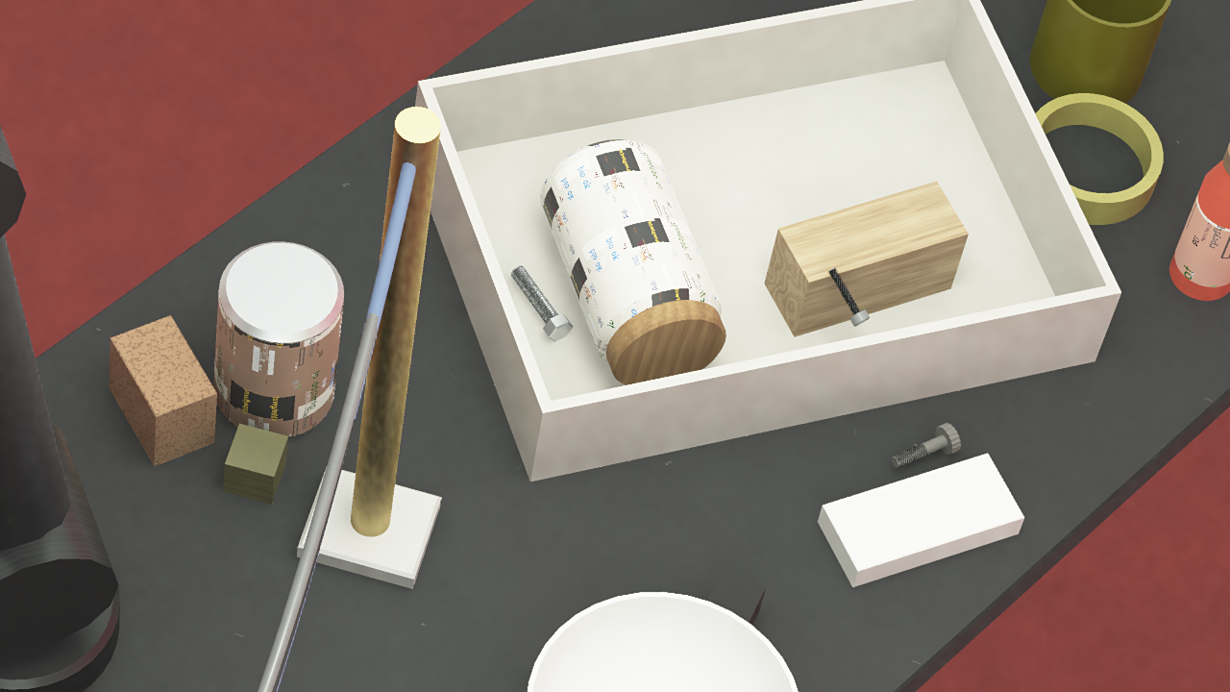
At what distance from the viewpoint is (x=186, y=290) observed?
2.37 metres

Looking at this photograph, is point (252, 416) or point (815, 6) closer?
point (252, 416)

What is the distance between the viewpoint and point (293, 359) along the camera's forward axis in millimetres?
2242

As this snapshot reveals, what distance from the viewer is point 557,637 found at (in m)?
2.19

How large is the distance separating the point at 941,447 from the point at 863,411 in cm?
5.6

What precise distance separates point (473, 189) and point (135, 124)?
121.4 centimetres

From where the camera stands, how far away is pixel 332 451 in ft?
6.56

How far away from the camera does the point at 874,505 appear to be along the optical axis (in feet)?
7.59

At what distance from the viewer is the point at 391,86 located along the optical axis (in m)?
3.65

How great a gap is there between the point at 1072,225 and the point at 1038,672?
1.03 m

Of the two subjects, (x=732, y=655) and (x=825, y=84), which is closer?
(x=732, y=655)

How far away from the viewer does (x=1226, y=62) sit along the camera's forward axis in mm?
2580

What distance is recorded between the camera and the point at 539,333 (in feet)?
7.80

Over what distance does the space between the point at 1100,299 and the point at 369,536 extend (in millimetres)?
480

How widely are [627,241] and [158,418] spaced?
30.9 centimetres

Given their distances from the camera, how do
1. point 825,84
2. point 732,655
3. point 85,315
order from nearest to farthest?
point 732,655 → point 825,84 → point 85,315

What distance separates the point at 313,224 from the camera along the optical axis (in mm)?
2411

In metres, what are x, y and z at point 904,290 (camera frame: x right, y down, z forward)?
(0.184, -0.035, 2.413)

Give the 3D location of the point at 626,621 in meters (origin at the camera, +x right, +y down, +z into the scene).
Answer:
(0.006, 0.161, 2.222)

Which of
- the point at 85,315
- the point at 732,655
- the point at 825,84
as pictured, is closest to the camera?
the point at 732,655

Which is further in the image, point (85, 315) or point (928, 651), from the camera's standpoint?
point (85, 315)

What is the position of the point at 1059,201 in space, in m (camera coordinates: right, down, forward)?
(0.282, -0.092, 2.407)

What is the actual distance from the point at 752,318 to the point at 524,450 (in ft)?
0.61
